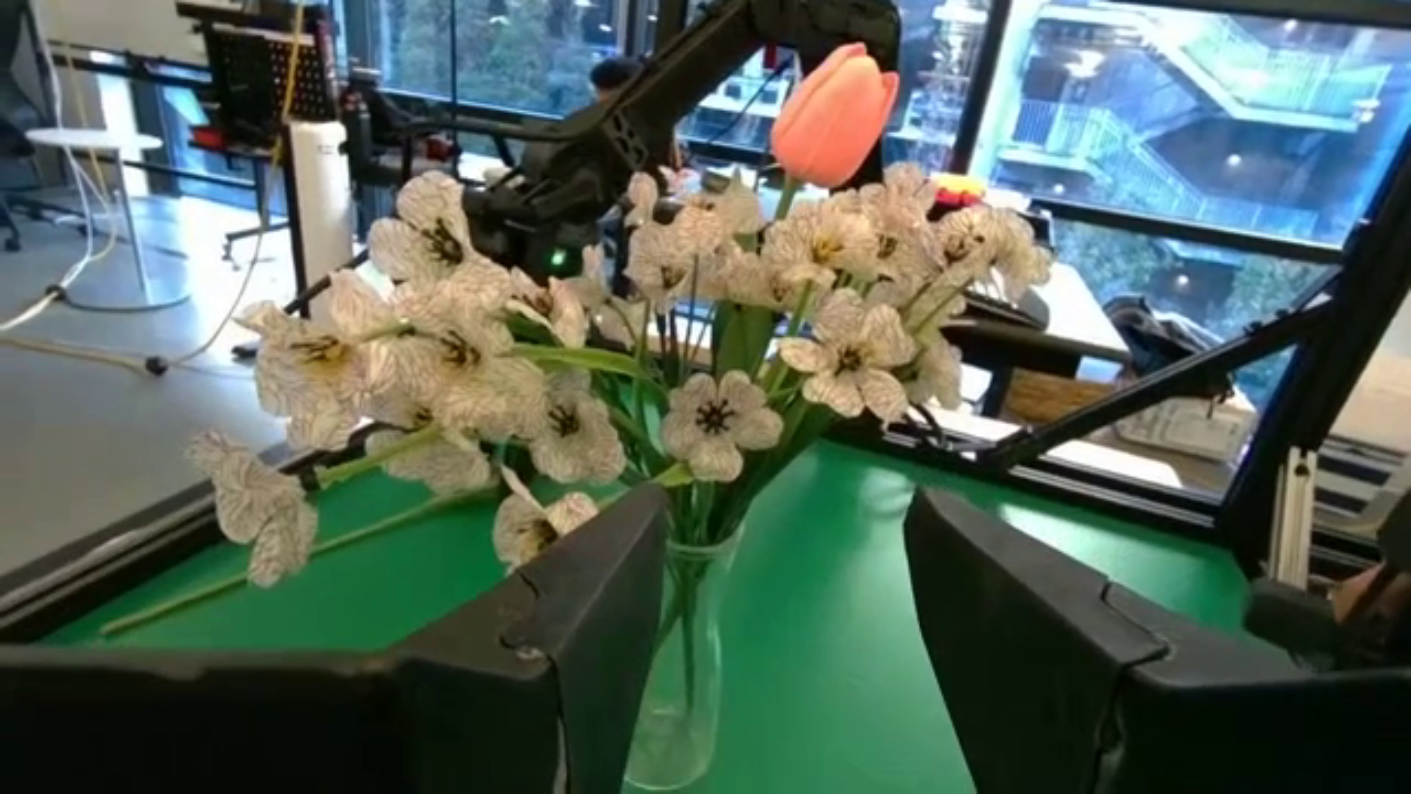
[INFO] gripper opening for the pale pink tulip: 0.032 metres.
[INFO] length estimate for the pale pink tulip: 0.047 metres.
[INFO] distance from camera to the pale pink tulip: 0.245 metres.
